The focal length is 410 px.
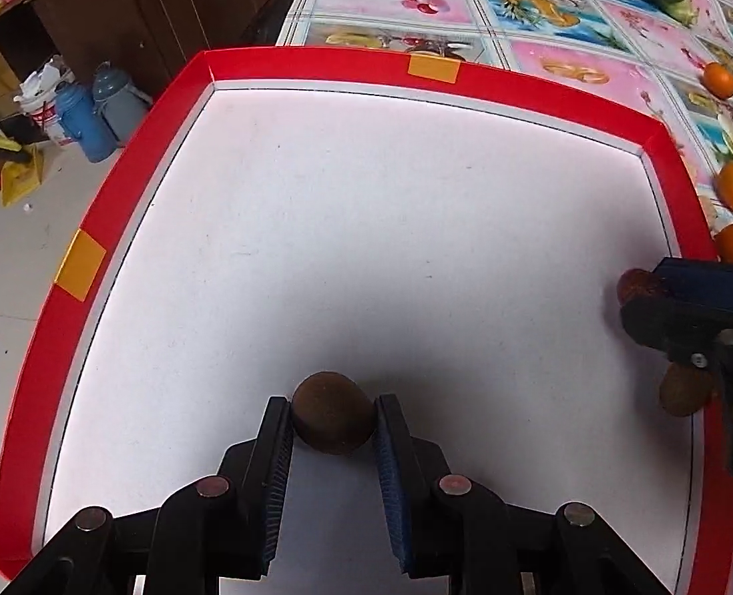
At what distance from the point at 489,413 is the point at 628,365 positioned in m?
0.06

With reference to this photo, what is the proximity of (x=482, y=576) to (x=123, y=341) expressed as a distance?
0.496ft

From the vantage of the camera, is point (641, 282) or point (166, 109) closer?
point (641, 282)

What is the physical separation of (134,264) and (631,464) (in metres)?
0.22

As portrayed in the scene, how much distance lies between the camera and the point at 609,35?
0.27 m

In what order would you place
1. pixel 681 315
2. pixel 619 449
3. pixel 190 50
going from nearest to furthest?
pixel 681 315
pixel 619 449
pixel 190 50

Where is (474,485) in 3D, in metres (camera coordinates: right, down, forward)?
(0.023, 0.038, 0.076)

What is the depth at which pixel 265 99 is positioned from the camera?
0.21 m

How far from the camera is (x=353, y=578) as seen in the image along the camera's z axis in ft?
0.36

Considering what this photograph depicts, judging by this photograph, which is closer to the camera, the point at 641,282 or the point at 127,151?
the point at 641,282

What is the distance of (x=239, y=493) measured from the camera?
0.07 m

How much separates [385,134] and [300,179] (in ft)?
0.16

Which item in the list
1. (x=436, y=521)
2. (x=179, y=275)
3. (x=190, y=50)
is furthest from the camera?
(x=190, y=50)

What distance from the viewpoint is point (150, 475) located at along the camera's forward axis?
0.399 feet

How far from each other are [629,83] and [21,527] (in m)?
0.43

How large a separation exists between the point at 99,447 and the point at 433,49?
29.4 cm

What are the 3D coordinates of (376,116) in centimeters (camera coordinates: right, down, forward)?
(0.7, -9.2, 19.6)

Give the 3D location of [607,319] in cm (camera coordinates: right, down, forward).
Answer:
(9.8, 0.8, 14.7)

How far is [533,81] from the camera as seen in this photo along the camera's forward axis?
0.18 meters

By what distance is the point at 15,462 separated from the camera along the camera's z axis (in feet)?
0.32

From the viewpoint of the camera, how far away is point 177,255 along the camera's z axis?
6.39 inches

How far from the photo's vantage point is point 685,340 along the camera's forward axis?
3.85 inches

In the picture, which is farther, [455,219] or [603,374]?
[455,219]
